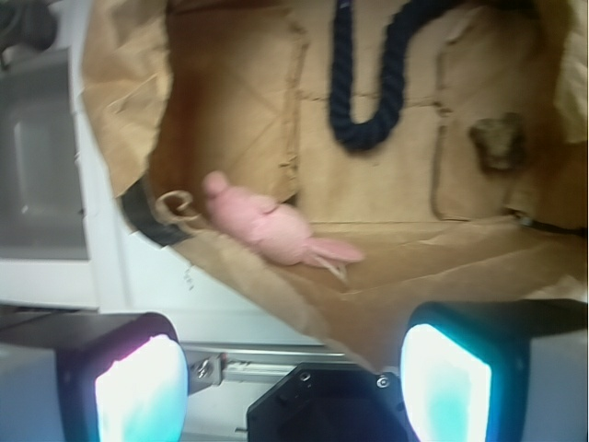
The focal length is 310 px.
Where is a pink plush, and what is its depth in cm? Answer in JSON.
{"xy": [276, 230], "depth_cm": 17.9}
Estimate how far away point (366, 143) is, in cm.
19.9
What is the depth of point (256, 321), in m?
0.244
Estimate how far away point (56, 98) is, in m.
0.296
